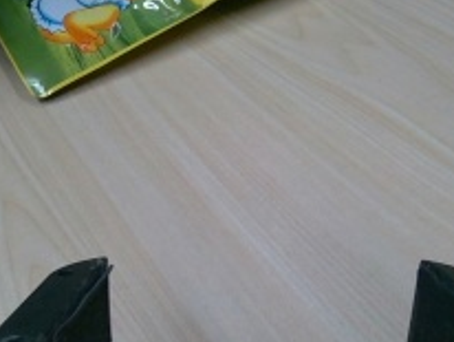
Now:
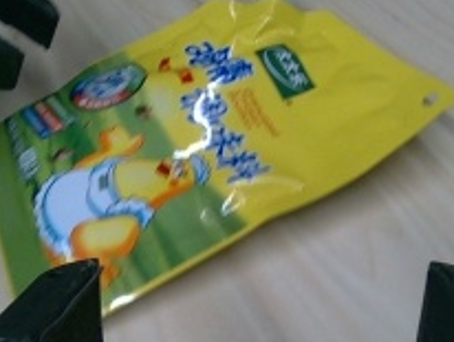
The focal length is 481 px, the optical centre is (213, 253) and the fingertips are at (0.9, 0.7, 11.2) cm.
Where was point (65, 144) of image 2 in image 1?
out of view
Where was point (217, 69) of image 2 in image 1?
out of view
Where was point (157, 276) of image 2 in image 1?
[135, 42]
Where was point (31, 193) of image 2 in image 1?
[27, 1]
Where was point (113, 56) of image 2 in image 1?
out of view
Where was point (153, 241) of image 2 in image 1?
[130, 19]
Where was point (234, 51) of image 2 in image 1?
out of view
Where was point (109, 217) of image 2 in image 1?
[94, 6]
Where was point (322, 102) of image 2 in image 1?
out of view
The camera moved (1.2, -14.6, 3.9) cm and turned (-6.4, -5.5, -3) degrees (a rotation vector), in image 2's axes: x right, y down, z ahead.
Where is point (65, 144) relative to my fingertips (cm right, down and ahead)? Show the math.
Match in image 1: out of view, so can't triangulate
Estimated depth ≈ 22.7 cm
Right of the camera = (x - centre x) · depth / focal length = (65 - 213) · 22.7 / 481 = -7.0 cm
Down from the camera = (y - centre y) · depth / focal length = (144 - 253) · 22.7 / 481 = -5.1 cm
From the fingertips = (right, down, depth) - fingertips = (-7.0, -5.1, 22.7) - (0.9, 0.7, 11.2) = (-7.9, -5.8, 11.5) cm
If I closed now, would that point be between the fingertips? no
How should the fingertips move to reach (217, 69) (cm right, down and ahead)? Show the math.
Match in image 1: out of view, so can't triangulate
Estimated depth ≈ 23.5 cm
Right of the camera = (x - centre x) · depth / focal length = (217 - 213) · 23.5 / 481 = 0.2 cm
Down from the camera = (y - centre y) · depth / focal length = (69 - 253) · 23.5 / 481 = -9.0 cm
From the fingertips = (right, down, depth) - fingertips = (0.2, -9.0, 23.5) - (0.9, 0.7, 11.2) = (-0.7, -9.7, 12.3) cm
If I closed now, would that point be between the fingertips? no
